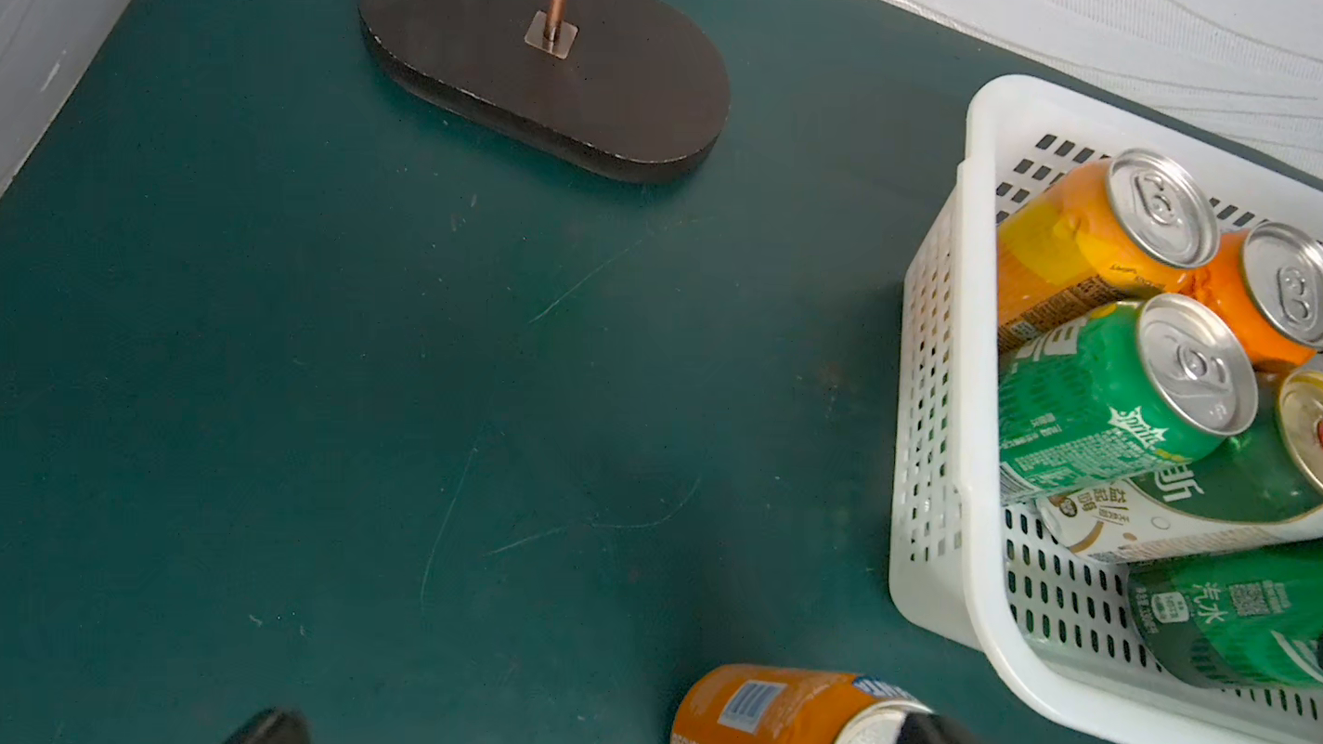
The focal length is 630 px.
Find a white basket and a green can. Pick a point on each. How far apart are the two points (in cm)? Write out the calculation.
White basket: pixel (987, 581), depth ~ 20.5 cm
Green can: pixel (1123, 396), depth ~ 23.4 cm
Difference across the image ~ 9.0 cm
Depth difference = 23.4 - 20.5 = 2.9 cm
Distance = sqrt(difference across the image**2 + depth difference**2) = sqrt(9.0**2 + 2.9**2) = 9.5 cm
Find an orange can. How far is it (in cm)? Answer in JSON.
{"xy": [783, 740], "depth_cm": 17.9}
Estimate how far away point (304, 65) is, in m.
0.334
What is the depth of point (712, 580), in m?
0.290
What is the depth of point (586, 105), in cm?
34.5
